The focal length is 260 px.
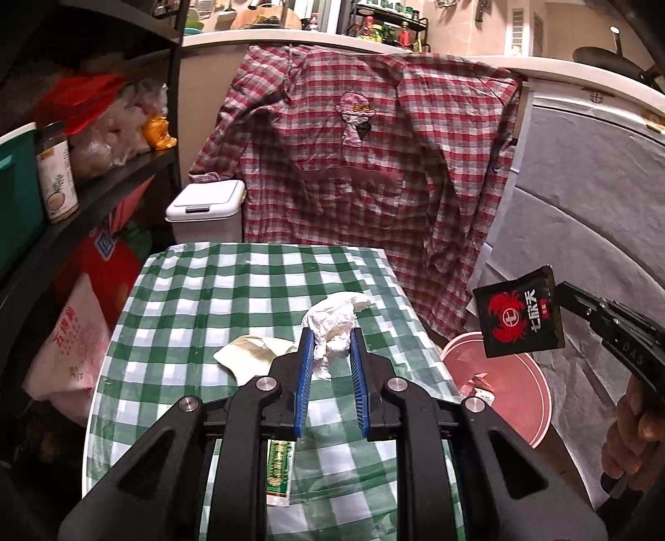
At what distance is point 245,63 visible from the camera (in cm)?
50.9

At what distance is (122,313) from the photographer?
0.29 meters

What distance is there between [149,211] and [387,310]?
30.50 inches

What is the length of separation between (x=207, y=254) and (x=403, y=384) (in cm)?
45.3

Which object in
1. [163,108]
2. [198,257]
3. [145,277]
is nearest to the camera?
[145,277]

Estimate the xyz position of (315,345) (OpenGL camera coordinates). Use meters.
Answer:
(-0.009, -0.036, -0.121)

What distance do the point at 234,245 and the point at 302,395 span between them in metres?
0.44

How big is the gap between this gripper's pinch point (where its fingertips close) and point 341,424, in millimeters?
169

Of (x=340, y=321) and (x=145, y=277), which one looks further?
(x=145, y=277)

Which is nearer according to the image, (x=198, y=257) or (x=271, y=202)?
(x=198, y=257)

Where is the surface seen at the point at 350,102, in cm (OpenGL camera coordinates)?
(4.6, 44.7, -57.3)

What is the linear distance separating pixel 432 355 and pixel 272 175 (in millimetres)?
673

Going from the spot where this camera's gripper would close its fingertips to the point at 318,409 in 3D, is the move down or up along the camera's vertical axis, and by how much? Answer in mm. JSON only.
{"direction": "down", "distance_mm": 117}

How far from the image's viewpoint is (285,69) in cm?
54.6

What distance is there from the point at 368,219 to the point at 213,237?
431 millimetres

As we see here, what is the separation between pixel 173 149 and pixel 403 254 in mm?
773

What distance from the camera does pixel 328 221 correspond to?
807 millimetres

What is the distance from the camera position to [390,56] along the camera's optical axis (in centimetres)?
46.0

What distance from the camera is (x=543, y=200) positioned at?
1.185 feet

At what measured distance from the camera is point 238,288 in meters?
0.39

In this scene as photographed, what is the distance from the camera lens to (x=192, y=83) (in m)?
0.51

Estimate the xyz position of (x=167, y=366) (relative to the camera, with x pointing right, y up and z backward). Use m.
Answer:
(-0.207, -0.118, -0.254)

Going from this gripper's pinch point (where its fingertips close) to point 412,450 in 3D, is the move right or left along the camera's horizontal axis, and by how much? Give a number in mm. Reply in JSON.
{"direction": "right", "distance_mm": 21}

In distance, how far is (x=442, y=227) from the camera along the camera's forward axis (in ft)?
1.92

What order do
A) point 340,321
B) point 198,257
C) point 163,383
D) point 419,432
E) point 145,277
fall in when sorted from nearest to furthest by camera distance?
point 419,432 < point 340,321 < point 163,383 < point 145,277 < point 198,257

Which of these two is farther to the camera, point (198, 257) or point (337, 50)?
point (337, 50)

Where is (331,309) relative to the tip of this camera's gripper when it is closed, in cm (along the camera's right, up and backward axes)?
(-0.1, 1.5, 0.2)
